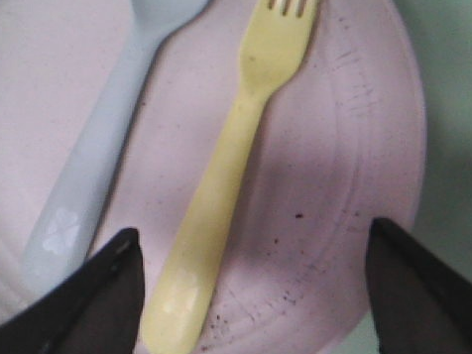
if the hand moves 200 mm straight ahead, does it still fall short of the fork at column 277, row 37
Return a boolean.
false
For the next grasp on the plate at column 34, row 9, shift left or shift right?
left
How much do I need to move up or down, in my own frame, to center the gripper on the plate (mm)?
up by 46 mm
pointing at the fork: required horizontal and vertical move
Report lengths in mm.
right by 6 mm, up by 37 mm
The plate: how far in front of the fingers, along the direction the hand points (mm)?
99 mm
